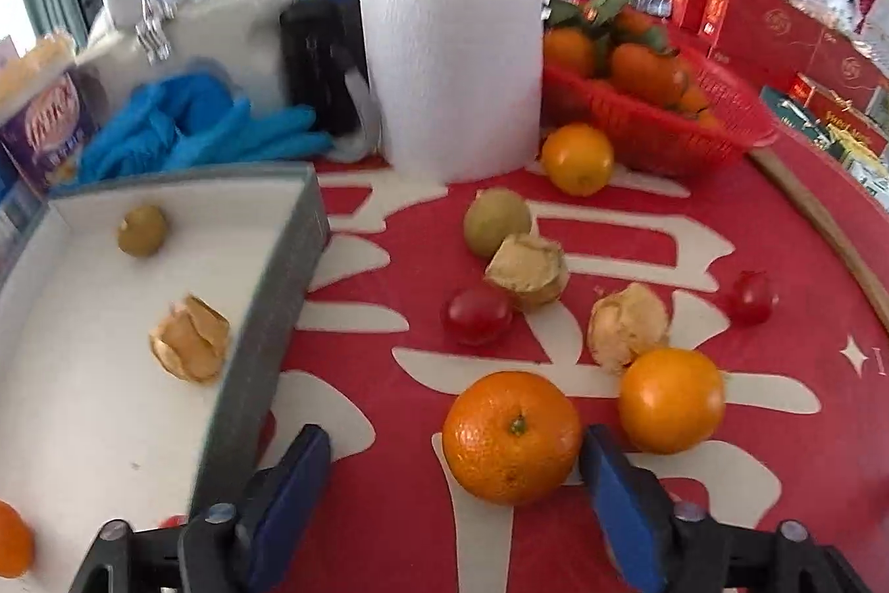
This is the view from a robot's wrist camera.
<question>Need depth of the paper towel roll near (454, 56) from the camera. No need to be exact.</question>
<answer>About 0.13 m from the camera.</answer>
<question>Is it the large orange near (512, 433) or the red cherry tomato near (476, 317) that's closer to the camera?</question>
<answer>the large orange</answer>
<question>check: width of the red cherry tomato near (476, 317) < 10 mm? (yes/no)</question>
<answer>no</answer>
